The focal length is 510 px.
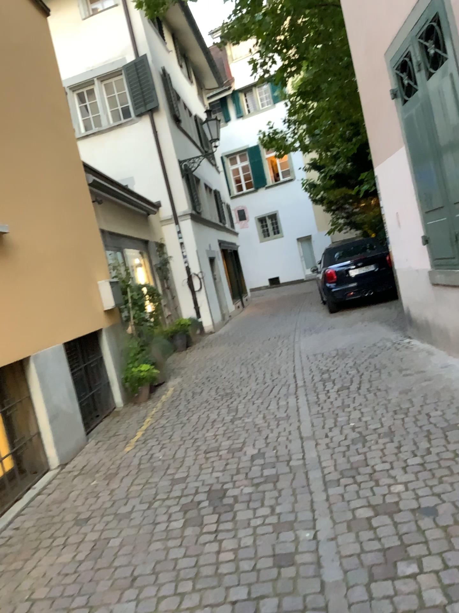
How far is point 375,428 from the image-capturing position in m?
3.66

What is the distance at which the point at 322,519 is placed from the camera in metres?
2.62

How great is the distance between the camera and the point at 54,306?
4875 mm

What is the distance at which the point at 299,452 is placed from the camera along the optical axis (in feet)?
11.7

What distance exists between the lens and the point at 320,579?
215 cm

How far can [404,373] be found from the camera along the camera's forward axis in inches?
191

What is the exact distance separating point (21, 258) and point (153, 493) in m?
2.28

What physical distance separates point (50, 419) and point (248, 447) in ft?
5.76

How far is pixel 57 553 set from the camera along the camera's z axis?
2848 millimetres

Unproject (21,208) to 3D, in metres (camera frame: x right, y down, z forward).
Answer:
(-1.88, -0.83, 4.66)

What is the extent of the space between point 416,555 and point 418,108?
12.0 feet

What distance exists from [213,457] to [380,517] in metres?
1.60

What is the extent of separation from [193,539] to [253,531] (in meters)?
0.32

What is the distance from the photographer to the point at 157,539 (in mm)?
2777

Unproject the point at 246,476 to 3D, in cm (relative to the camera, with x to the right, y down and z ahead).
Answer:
(12, 116, 337)

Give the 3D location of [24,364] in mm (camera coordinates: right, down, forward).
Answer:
(-1676, 525, 4199)

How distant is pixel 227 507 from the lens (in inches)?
117
